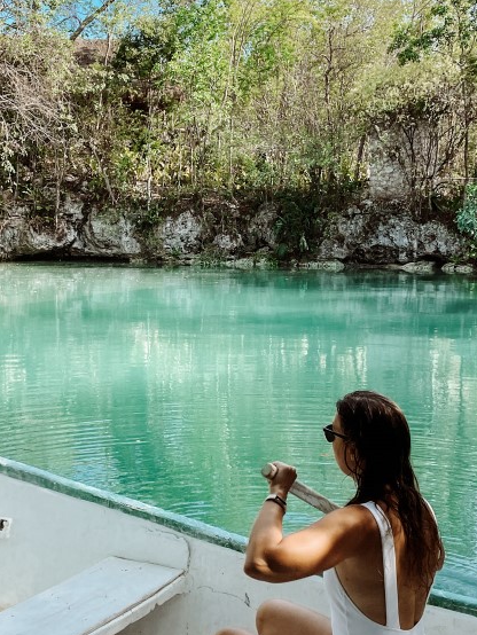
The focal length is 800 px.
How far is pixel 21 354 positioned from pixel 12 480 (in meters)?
6.40

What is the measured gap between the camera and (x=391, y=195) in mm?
21821

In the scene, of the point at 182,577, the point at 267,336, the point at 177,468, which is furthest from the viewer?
the point at 267,336

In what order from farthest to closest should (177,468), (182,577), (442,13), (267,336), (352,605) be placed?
(442,13)
(267,336)
(177,468)
(182,577)
(352,605)

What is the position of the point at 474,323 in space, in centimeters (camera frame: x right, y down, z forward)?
(349, 8, 1202)

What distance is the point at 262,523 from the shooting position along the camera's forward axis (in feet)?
5.86

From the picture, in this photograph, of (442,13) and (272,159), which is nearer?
(442,13)

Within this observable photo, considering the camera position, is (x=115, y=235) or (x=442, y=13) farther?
(x=115, y=235)

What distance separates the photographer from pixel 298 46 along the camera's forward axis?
907 inches

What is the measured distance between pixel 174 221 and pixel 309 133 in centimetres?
463

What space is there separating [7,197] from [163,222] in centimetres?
466

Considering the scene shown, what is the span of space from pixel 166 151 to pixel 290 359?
1612 cm

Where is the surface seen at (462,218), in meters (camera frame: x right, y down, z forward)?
(4.08, -1.82, 14.66)

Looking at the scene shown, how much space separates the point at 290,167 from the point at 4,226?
8.54 m

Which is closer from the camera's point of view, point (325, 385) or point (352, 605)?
point (352, 605)

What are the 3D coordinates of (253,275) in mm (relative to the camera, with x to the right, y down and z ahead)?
(382, -1054, 19926)

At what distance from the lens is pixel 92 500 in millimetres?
2955

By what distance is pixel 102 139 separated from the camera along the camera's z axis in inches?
938

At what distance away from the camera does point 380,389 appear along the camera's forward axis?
779 cm

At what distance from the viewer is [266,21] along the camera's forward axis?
2311cm

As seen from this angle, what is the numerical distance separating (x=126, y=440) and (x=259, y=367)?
116 inches

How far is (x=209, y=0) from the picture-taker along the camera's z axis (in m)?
22.8

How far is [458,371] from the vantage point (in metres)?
8.67
